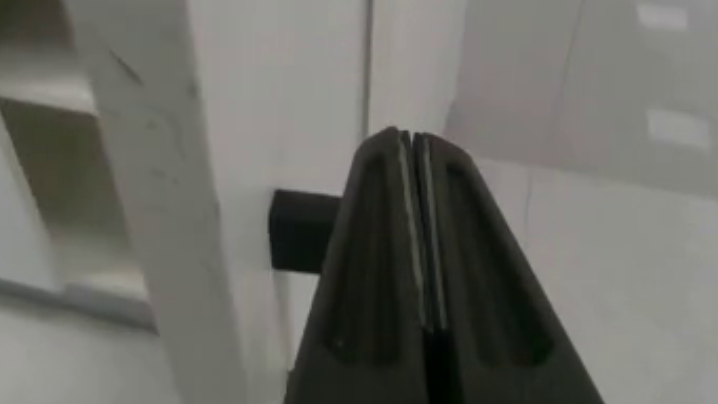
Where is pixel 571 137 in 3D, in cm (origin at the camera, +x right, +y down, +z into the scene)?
(38.3, -11.7, 123.7)

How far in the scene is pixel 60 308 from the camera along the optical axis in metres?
1.029

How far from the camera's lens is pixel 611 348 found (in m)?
0.994

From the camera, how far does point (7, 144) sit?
72.4 cm

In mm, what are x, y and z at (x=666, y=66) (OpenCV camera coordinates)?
(497, -221, 1098)

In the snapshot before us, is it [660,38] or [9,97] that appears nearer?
[9,97]

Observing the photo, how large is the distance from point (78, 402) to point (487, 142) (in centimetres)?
81.2

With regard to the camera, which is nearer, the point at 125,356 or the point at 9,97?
the point at 9,97

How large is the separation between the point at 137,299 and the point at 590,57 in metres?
0.798

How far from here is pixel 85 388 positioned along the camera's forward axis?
931 millimetres

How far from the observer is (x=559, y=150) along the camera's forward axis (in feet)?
4.138

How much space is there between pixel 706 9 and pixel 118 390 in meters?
1.013

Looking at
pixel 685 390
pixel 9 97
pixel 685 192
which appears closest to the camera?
pixel 9 97

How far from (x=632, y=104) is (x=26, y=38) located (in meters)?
0.931

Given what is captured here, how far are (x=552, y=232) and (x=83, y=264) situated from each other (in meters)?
0.740

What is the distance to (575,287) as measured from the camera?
1075mm

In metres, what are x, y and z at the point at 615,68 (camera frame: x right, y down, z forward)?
(0.424, -0.222, 1.124)

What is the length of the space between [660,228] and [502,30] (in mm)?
435

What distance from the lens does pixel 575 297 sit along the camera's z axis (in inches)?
41.77

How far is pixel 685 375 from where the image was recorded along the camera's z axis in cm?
96.1

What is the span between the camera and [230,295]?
0.132m

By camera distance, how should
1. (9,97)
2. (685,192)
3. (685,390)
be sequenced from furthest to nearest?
(685,192), (685,390), (9,97)

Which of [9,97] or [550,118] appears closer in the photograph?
[9,97]
